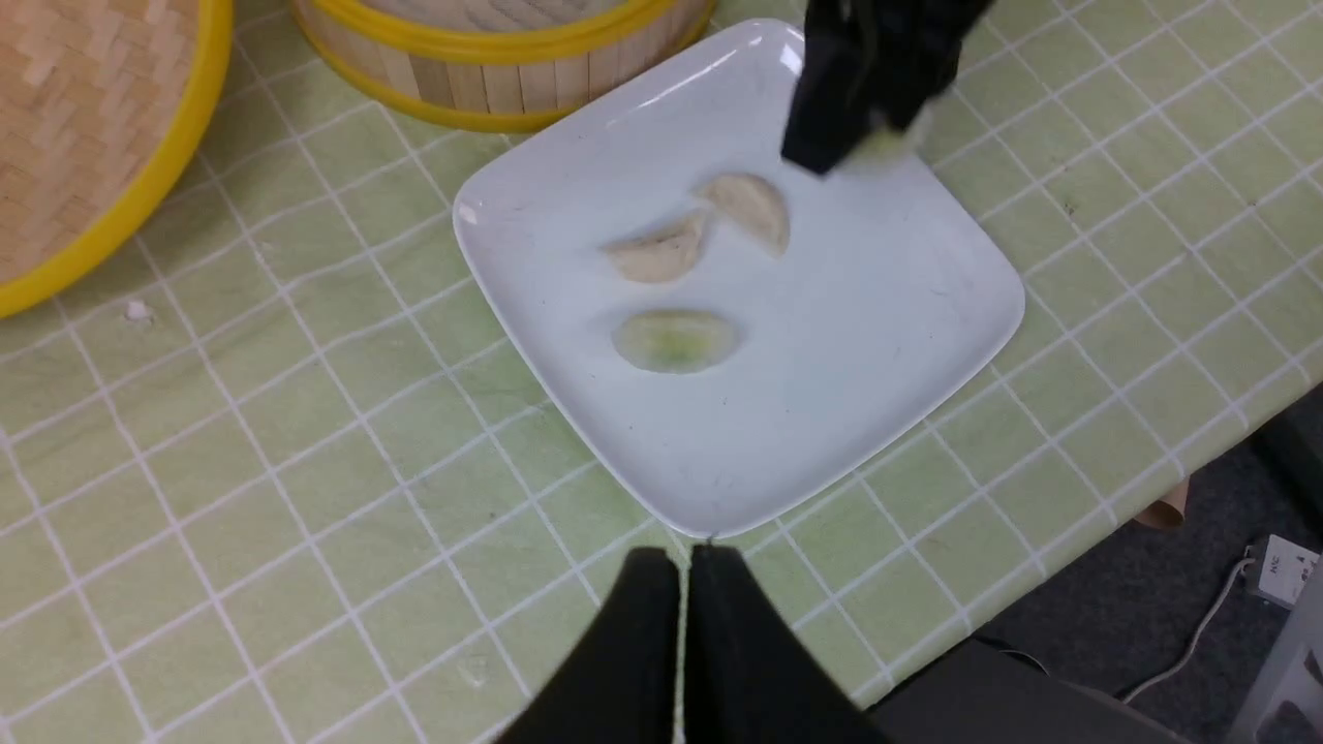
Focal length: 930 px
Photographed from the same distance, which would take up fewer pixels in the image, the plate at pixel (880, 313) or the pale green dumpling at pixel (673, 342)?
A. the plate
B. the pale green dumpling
B
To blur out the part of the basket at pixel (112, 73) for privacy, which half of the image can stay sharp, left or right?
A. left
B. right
B
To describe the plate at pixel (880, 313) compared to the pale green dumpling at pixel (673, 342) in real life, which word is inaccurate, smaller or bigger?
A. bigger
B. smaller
B
